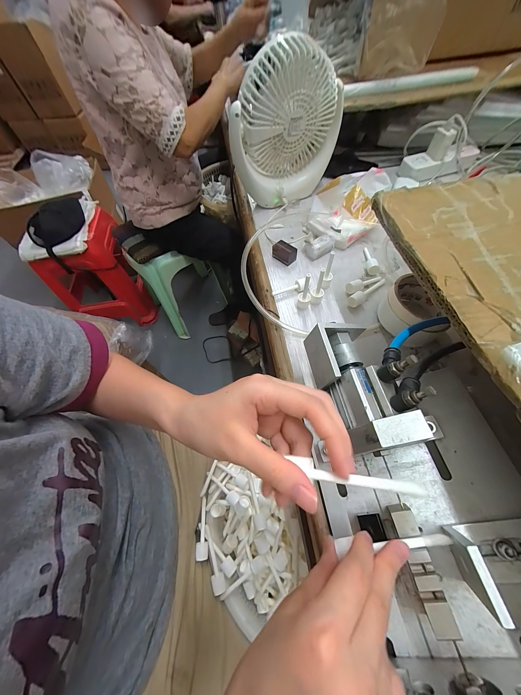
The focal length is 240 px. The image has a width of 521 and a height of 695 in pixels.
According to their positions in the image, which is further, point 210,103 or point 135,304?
point 135,304

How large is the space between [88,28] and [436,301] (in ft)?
2.60

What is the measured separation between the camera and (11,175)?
43.81 inches

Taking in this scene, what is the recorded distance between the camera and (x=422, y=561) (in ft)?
0.56

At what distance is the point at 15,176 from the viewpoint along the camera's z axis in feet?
3.67

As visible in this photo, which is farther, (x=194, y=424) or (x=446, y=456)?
(x=446, y=456)

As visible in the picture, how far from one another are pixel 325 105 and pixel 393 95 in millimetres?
181

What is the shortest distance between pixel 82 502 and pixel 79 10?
812 mm

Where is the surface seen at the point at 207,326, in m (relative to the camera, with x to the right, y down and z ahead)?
(-0.278, -0.109, 1.247)

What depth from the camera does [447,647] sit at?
17.1 centimetres

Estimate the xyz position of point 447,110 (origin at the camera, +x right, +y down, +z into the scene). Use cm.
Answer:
(43.0, -54.3, 54.5)

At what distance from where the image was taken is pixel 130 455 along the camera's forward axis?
12.77 inches

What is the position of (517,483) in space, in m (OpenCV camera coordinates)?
(0.208, 0.110, 0.192)

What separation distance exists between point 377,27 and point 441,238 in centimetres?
51.9

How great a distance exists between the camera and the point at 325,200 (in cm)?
43.1

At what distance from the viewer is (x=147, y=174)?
0.67 metres

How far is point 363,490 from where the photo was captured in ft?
0.74

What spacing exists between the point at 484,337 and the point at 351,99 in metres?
0.54

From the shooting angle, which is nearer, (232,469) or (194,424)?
(194,424)

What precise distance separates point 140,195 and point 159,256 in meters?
0.20

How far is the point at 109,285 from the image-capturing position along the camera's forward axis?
105.2 cm

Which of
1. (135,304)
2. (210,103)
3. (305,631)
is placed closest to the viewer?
(305,631)

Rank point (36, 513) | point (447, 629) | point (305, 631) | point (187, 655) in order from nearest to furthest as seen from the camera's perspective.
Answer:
point (305, 631) → point (447, 629) → point (36, 513) → point (187, 655)
